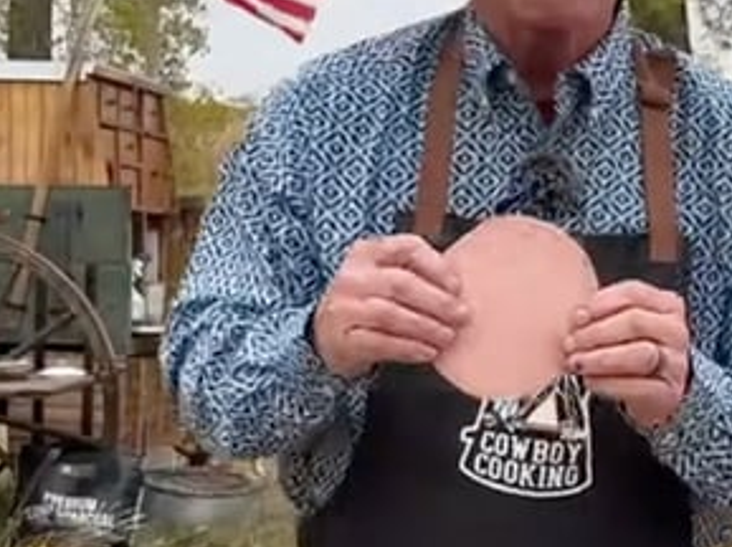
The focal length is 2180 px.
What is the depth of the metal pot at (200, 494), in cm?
653.5
